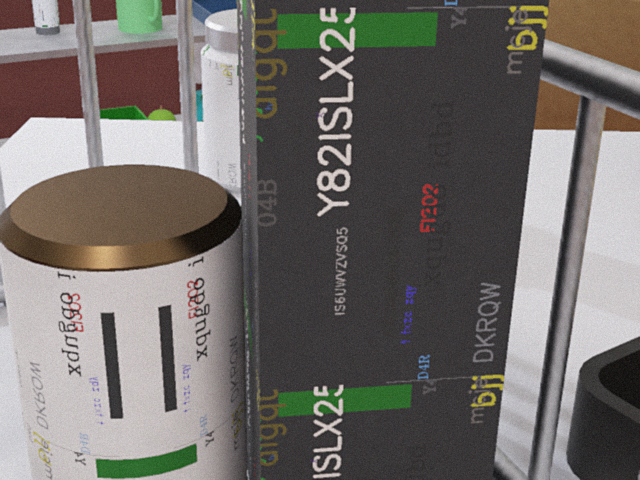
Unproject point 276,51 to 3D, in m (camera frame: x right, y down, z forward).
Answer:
(-0.010, -0.043, 0.211)

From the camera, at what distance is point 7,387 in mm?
386

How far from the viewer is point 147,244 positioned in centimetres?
23.1

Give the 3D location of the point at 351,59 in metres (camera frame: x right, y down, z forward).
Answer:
(0.007, -0.042, 0.214)

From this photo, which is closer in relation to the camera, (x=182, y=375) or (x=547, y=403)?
(x=182, y=375)

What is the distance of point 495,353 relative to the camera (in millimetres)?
255

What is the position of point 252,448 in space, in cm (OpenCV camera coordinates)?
(-2.2, 6.7, 30.0)

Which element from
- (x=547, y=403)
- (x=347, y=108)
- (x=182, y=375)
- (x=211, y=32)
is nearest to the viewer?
(x=347, y=108)

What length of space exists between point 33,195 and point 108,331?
0.163 ft

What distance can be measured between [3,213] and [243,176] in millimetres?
70

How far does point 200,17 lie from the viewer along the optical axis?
75.47 inches

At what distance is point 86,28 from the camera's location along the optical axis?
1.348ft

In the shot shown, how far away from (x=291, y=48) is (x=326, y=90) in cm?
1.3

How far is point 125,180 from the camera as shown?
0.881 feet

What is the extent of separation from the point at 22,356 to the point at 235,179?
333mm

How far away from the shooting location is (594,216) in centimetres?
55.9

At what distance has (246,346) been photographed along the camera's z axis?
309 millimetres

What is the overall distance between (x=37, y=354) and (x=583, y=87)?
0.161 meters

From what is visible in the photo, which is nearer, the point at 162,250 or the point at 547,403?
the point at 162,250

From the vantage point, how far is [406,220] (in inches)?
9.21

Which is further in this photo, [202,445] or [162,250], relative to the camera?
[202,445]

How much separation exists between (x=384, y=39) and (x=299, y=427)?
4.27 inches

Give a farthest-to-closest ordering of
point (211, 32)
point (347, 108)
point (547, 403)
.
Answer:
point (211, 32) > point (547, 403) > point (347, 108)
